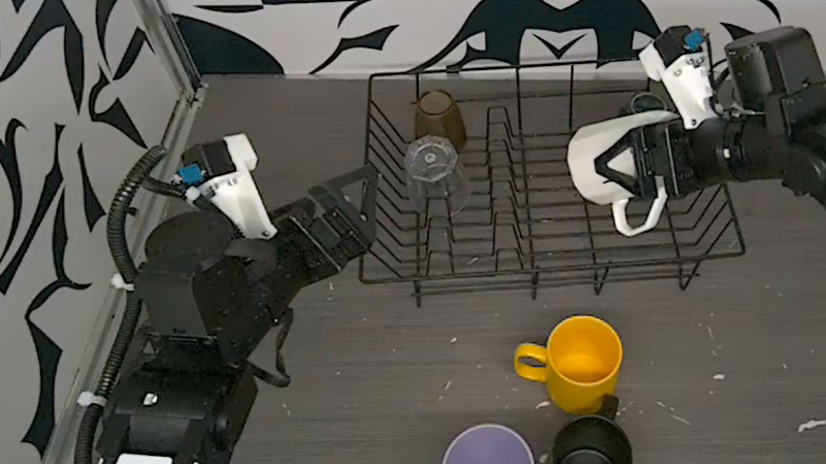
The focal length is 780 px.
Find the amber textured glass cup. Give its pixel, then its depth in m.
(437, 116), 1.058 m
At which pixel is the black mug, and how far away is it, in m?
(592, 458), 0.854 m
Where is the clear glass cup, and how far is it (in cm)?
(433, 163), 98.4 cm
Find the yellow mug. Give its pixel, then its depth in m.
(580, 361), 0.918 m
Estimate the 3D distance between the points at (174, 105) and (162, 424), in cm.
88.4
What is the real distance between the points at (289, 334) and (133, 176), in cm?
22.2
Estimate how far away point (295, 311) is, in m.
0.649
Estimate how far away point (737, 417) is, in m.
0.890
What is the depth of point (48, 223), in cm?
93.5
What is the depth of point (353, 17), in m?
1.196
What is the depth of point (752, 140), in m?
0.641
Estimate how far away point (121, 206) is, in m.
0.479
